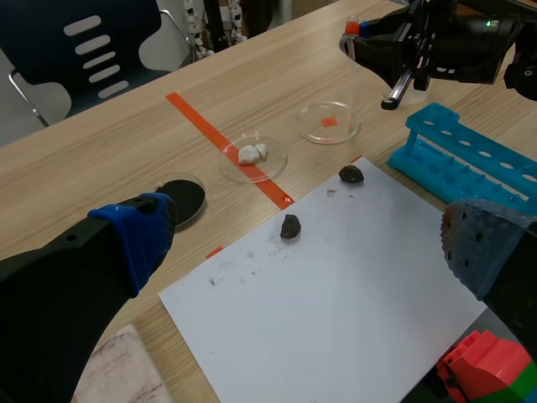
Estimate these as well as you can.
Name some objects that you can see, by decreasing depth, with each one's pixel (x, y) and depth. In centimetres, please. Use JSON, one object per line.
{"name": "black chair", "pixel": [90, 48], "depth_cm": 97.9}
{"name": "clear petri dish", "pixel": [412, 96], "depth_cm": 48.7}
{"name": "red toy block", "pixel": [326, 122], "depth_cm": 48.2}
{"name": "clear petri dish", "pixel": [329, 122], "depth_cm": 48.0}
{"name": "white rock", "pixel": [263, 149], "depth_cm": 44.1}
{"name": "clear petri dish", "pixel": [276, 161], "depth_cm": 44.0}
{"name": "white rock", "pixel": [248, 154], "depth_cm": 43.3}
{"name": "clear petri dish", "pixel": [188, 192], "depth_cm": 41.3}
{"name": "black round disc", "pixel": [189, 197], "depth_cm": 40.7}
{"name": "dark brown rock", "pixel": [349, 174], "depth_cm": 39.8}
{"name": "blue test tube rack", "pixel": [453, 161], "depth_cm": 39.7}
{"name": "dark brown rock", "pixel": [291, 227], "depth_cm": 35.6}
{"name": "white paper sheet", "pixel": [347, 294], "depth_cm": 32.0}
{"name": "red toy block", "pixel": [482, 364], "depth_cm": 23.5}

